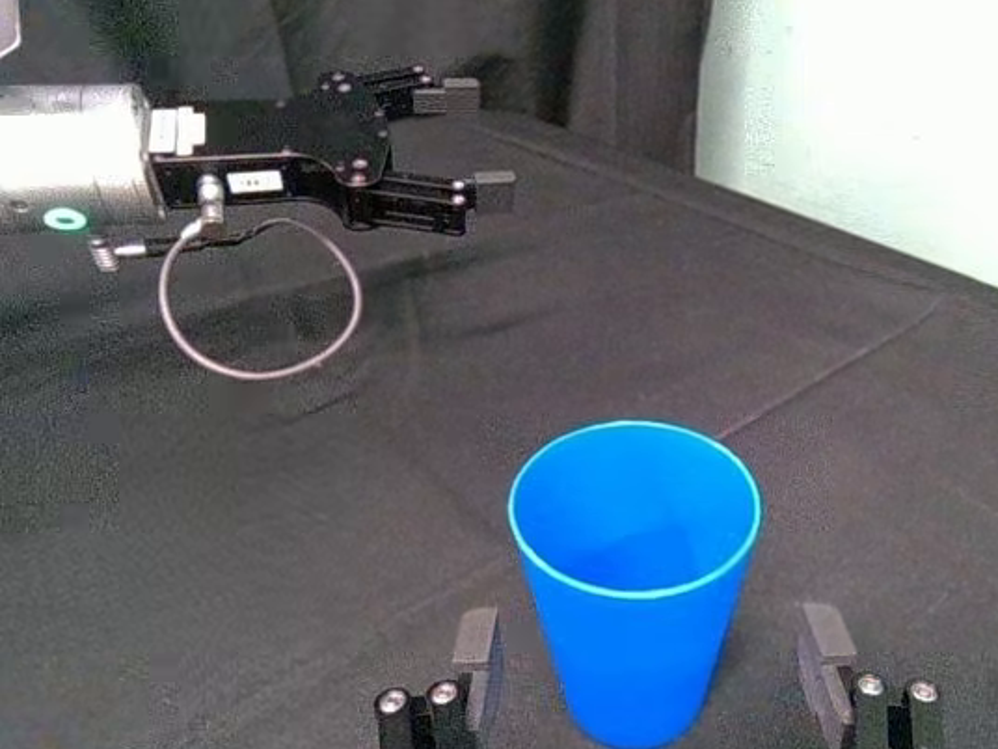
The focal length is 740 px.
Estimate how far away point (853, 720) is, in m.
0.147
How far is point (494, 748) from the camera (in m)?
0.218
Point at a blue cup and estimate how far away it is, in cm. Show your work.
Pixel: (635, 515)
Endpoints: (608, 423), (697, 711)
Span in the image = √((697 − 608)² + (711 − 423)²) = 301 px
True span ≈ 8.8 cm
Depth = focal length × true span / span in the image = 740 × 8.8 / 301 = 21.6 cm
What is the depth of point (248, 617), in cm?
25.9
